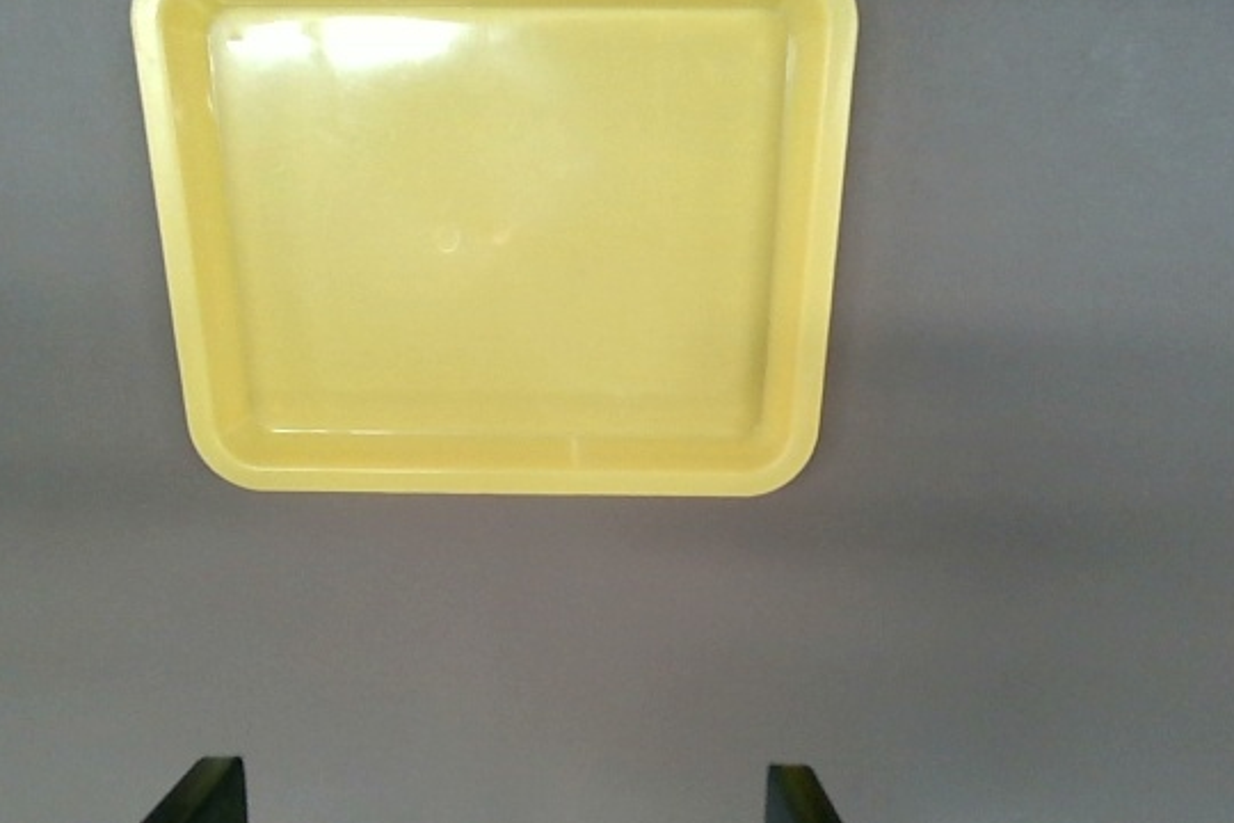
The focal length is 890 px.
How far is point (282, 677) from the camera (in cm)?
54.9
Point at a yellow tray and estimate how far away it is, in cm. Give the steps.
Location: (499, 197)
Edges: (161, 217), (837, 217)
Size in pixels = 837 - 161 = 676 px
True size ≈ 33.3 cm
Depth = focal length × true size / size in pixels = 890 × 33.3 / 676 = 43.8 cm
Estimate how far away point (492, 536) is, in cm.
51.5
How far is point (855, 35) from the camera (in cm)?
40.2
